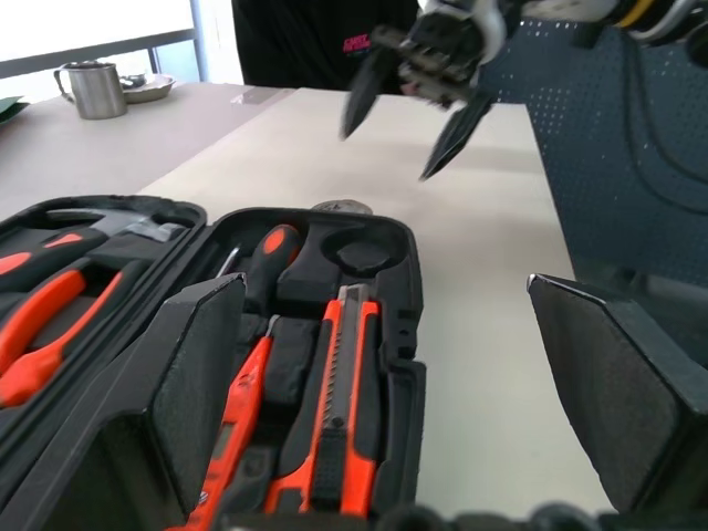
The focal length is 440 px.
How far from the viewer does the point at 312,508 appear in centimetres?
15.5

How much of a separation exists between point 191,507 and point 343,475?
105 millimetres

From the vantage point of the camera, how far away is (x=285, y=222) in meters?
0.328

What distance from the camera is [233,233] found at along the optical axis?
1.059 ft

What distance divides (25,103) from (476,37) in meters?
0.658

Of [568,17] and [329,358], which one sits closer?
[329,358]

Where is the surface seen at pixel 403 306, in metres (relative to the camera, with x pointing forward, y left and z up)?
(0.239, -0.027, -0.021)

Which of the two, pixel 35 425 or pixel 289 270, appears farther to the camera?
pixel 289 270

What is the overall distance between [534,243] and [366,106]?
17.5 centimetres

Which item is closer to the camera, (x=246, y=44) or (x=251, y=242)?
(x=251, y=242)

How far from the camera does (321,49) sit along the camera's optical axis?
94.4 centimetres

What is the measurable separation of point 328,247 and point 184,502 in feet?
0.792

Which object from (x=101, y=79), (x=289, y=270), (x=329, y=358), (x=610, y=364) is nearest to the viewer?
(x=610, y=364)

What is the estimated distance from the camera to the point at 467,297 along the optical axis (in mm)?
293

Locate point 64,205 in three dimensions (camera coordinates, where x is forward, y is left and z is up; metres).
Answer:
(0.340, 0.227, 0.049)

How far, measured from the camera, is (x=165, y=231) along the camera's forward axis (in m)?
0.313

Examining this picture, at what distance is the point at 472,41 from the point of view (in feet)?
0.992

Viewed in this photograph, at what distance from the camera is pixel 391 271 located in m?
0.272

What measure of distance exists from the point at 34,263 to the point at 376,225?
220 mm

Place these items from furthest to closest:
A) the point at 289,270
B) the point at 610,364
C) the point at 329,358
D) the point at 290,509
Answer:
the point at 289,270 > the point at 329,358 > the point at 290,509 > the point at 610,364

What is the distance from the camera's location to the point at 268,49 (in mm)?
958

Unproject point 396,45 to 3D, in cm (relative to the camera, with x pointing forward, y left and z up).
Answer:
(31.8, -3.1, 16.2)

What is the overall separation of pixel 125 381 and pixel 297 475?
124 millimetres
